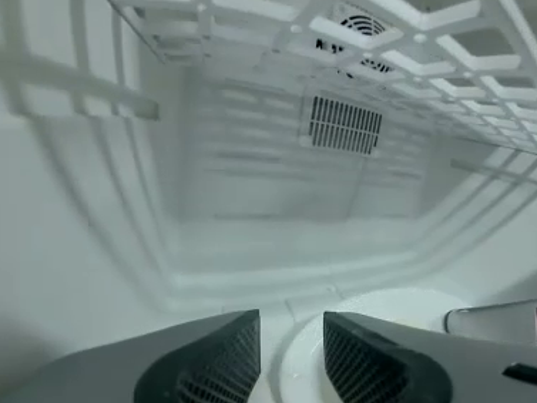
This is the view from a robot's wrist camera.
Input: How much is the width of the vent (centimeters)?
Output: 5cm
